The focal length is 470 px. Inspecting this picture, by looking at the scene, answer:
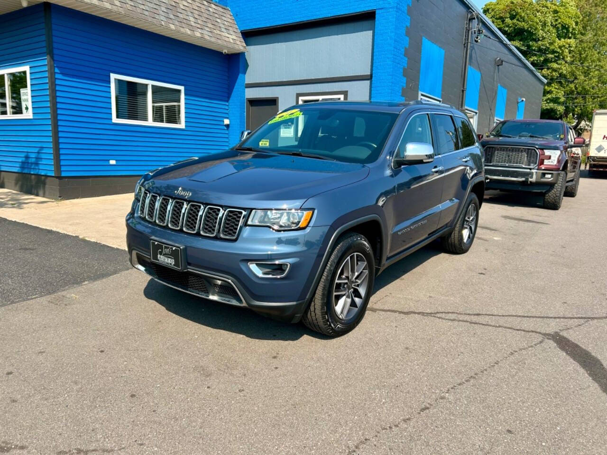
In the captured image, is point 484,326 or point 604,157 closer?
point 484,326

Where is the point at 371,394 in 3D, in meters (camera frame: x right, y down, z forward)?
(0.43, 1.04, 2.91)

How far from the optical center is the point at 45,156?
9438mm

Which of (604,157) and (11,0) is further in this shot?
(604,157)

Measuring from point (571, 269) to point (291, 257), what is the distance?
178 inches

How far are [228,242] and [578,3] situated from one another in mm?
51574

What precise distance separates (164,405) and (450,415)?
1.67 meters

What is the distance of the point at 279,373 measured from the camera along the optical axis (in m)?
3.12

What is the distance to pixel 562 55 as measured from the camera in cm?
3631

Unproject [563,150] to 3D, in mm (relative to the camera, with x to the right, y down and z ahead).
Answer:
(5703, -1690, 10211)

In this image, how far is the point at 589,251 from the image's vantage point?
6.95 meters

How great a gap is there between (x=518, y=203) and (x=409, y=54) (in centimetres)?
483

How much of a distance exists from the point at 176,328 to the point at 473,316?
102 inches

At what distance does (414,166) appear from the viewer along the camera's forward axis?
14.7 feet

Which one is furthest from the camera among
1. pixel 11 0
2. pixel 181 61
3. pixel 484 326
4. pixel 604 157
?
pixel 604 157

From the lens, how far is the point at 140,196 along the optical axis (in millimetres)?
3850

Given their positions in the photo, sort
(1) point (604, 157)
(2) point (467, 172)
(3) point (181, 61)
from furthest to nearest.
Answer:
(1) point (604, 157)
(3) point (181, 61)
(2) point (467, 172)

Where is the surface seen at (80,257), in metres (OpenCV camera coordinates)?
(-2.64, 0.35, 5.51)

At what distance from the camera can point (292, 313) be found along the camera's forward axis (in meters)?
3.23

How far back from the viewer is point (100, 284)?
471cm

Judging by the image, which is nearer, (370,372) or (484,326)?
(370,372)

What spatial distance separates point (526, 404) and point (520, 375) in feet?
1.22

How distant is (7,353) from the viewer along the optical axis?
326cm
